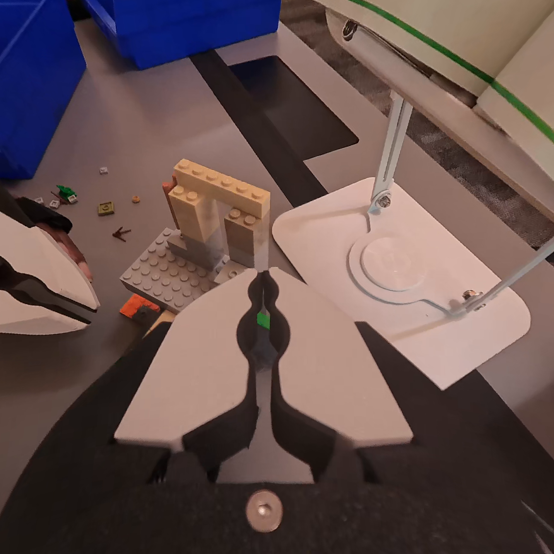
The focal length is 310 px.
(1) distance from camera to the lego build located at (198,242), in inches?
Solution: The lego build located at (198,242) has a depth from the camera of 6.9 in.
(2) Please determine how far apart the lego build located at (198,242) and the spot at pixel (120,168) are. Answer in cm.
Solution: Measured point to point, the lego build located at (198,242) and the spot at pixel (120,168) are 28.3 cm apart.
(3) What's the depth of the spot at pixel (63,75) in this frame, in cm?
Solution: The z-distance from the camera to the spot at pixel (63,75) is 43.7 cm.
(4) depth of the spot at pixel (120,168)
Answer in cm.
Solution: The spot at pixel (120,168) is at a depth of 38.6 cm.
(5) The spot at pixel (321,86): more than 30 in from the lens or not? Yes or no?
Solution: No
